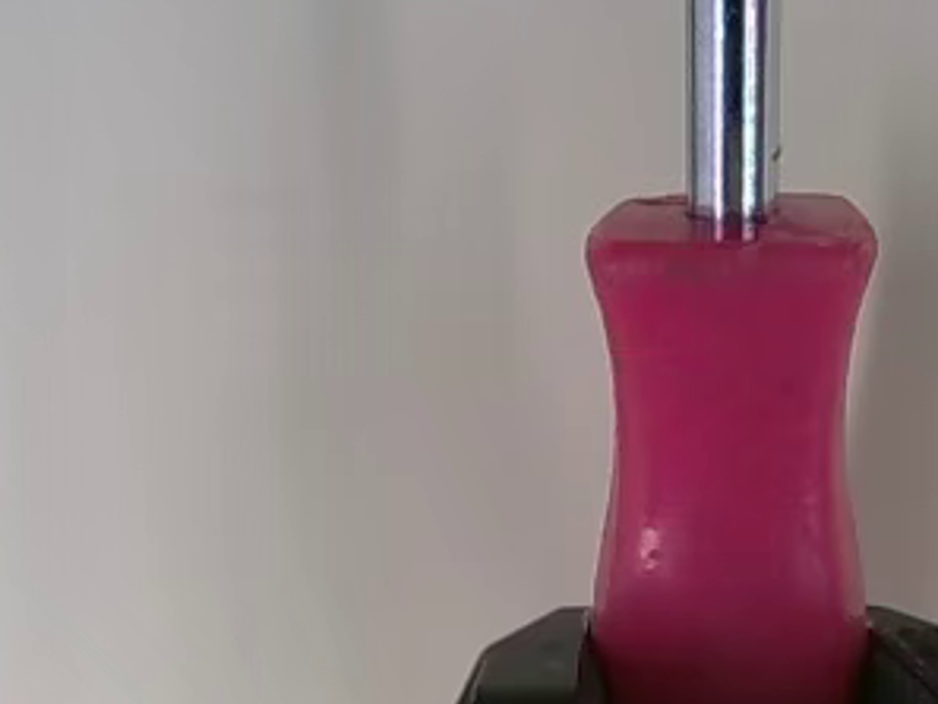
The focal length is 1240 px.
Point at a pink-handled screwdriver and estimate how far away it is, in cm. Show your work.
Position in the image: (731, 636)
Endpoints: (614, 483), (844, 483)
Apparent span = 844 - 614 = 230 px
Physical span ≈ 1.6 cm
Depth = focal length * physical span / apparent span = 1240 * 1.6 / 230 = 8.6 cm
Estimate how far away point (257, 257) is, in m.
0.14
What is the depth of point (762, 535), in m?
0.09
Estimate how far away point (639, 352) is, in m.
0.08
